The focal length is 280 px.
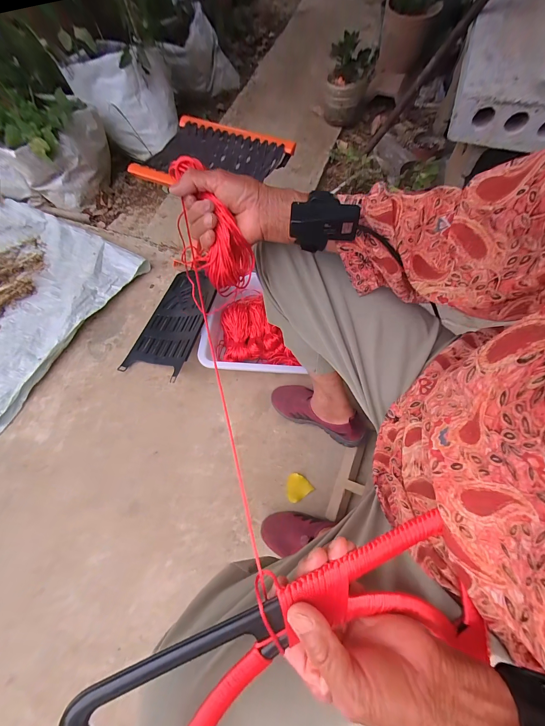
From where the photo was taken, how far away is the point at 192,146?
2.450 feet

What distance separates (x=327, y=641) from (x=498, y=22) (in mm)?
1124

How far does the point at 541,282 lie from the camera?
0.223m

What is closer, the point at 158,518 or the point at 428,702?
the point at 428,702

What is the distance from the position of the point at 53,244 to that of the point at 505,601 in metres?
1.412

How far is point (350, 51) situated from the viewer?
103.6 centimetres

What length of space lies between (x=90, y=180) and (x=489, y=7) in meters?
1.260

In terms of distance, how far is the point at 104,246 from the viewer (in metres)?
0.996

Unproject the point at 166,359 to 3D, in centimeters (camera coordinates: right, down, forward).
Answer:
(-27.9, -0.7, 74.5)

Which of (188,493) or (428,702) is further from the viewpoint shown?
(188,493)

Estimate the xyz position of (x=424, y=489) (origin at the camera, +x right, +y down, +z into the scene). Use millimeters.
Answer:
(155, 129, 287)

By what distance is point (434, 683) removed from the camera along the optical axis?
0.619 ft

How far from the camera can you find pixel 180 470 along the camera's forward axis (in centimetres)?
69.2

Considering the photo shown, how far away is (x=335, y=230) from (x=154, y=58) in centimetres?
139.3

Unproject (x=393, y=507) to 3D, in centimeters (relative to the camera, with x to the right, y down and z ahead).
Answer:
(14.4, 17.2, 33.3)

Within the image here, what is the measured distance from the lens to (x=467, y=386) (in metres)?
0.224

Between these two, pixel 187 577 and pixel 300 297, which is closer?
pixel 300 297

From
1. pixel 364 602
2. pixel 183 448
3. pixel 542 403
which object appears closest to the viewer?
pixel 542 403

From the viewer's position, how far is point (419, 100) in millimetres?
1175

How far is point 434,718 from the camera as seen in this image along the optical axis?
0.578ft

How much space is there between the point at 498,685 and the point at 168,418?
2.336 ft

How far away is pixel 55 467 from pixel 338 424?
696mm

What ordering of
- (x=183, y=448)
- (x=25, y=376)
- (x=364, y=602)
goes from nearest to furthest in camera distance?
1. (x=364, y=602)
2. (x=183, y=448)
3. (x=25, y=376)
